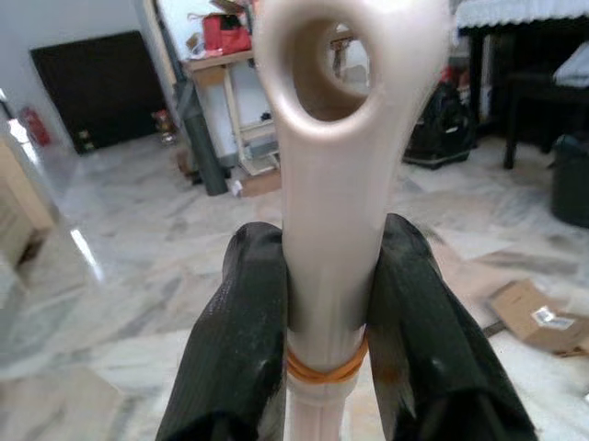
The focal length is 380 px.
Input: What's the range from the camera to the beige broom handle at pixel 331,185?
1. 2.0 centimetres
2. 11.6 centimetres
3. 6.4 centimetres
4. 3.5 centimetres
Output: 3
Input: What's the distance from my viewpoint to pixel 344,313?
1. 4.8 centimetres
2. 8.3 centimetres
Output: 2
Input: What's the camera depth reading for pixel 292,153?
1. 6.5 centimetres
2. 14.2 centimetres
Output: 1
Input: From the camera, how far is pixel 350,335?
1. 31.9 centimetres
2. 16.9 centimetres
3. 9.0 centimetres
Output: 3
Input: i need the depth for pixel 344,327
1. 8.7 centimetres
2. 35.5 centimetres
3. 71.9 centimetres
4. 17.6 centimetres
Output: 1
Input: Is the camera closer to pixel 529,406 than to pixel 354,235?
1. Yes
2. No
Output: 2
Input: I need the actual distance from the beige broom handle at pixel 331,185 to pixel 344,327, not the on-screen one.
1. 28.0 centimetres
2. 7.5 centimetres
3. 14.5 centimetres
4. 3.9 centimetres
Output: 4
